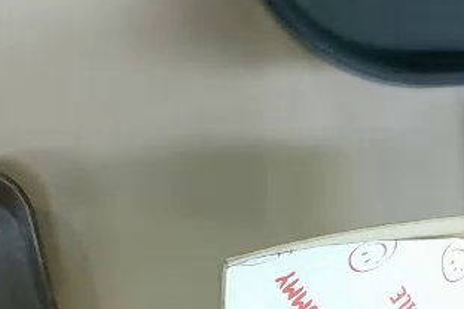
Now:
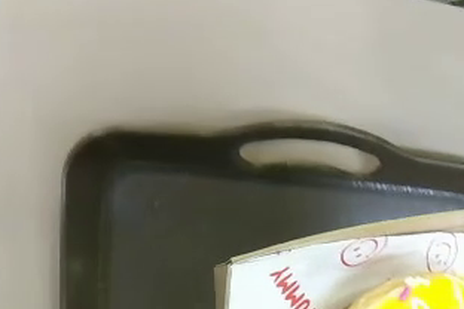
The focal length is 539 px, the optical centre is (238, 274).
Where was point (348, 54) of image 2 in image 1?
out of view
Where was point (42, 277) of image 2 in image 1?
out of view
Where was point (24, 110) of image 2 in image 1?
out of view
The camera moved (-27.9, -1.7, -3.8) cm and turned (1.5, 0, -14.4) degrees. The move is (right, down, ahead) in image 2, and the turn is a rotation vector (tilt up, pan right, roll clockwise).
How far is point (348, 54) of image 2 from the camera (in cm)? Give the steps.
In image 1: out of view, so can't triangulate
Estimated depth ~ 31.1 cm
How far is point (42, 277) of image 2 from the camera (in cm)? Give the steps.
In image 1: out of view, so can't triangulate
Estimated depth ~ 34.1 cm
